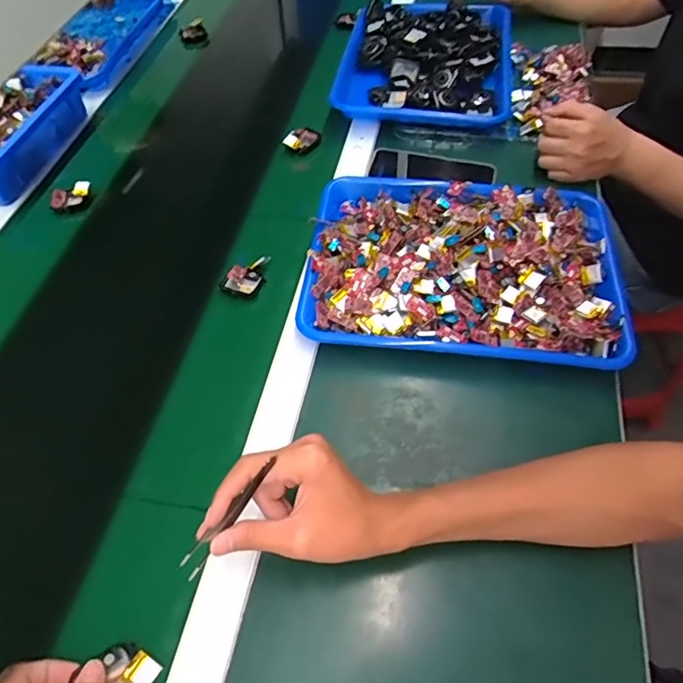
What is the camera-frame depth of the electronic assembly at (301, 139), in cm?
72.9
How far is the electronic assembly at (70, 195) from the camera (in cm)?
68.1
